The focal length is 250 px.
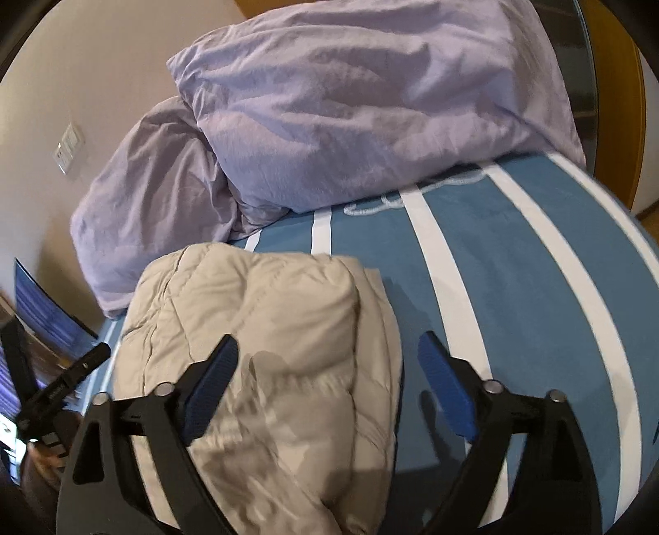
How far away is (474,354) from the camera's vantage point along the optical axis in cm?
16.4

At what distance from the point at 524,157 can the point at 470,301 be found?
276 millimetres

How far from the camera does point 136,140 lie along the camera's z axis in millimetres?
326

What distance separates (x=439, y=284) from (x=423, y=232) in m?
0.07

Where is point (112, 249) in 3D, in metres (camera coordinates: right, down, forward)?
(-0.485, -0.040, 0.416)

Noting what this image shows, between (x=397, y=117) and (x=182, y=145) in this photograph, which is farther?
(x=182, y=145)

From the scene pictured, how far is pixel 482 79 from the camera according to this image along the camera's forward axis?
21.6 cm

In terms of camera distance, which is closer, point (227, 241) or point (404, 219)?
point (404, 219)

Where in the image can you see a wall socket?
[68, 148]

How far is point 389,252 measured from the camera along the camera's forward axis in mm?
272

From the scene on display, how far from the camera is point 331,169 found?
317 millimetres

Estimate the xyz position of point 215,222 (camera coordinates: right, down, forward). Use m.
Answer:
(-0.208, -0.082, 0.428)

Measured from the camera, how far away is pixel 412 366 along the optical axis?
182 millimetres

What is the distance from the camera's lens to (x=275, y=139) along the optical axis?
30.3 centimetres

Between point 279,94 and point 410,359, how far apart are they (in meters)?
0.33

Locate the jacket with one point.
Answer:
[255,321]

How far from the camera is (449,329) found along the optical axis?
0.19 m

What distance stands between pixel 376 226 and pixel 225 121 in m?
0.27

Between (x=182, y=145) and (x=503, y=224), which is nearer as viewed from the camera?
(x=503, y=224)
